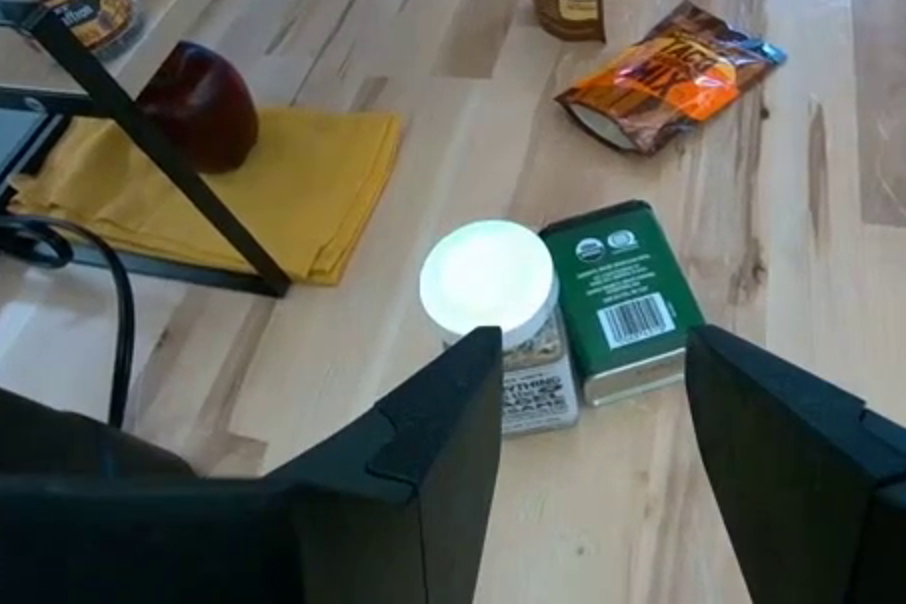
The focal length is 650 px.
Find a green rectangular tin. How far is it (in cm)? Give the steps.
Pixel: (621, 301)
Edges: (600, 210), (651, 389)
Span in pixels = √((651 − 600)² + (389 − 210)²) = 186 px
Physical span ≈ 8.7 cm
Depth = focal length × physical span / span in pixels = 650 × 8.7 / 186 = 30.4 cm
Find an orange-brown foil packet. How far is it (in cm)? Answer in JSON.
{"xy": [669, 75], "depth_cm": 38.0}
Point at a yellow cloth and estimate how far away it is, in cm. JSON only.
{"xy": [307, 185], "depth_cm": 38.4}
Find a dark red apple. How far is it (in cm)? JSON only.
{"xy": [201, 101], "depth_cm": 35.5}
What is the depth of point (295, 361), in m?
0.329
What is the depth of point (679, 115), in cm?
36.4
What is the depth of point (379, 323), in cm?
33.4
